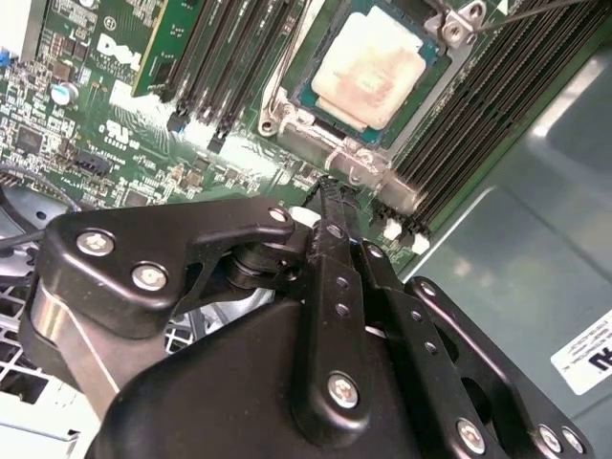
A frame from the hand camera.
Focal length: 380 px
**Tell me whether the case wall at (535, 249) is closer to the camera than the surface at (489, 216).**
Yes.

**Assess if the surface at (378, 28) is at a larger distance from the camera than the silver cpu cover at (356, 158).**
No.

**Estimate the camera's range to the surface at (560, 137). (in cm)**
18.3 cm.

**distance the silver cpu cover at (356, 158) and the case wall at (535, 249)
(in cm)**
9.4 cm.

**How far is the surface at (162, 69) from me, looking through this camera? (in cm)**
15.9 cm.

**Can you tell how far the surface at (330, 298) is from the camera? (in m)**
0.084 m.

